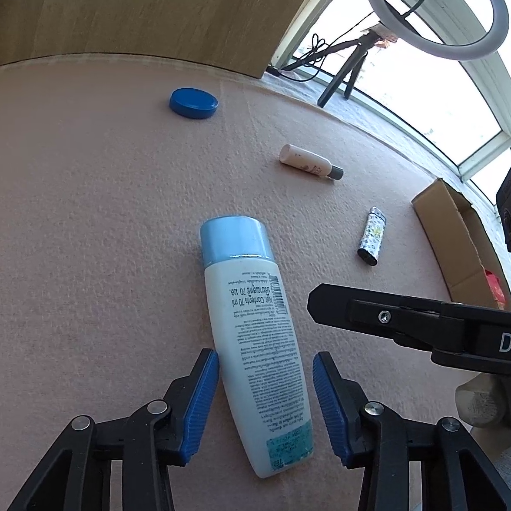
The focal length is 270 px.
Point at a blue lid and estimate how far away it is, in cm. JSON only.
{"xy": [226, 237], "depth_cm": 14.5}
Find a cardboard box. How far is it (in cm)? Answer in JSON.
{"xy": [453, 227], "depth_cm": 29.3}
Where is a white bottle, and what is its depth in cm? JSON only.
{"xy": [263, 376], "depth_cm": 12.2}
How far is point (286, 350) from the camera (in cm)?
13.2
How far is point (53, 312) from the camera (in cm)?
10.9
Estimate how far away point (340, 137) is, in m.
0.344
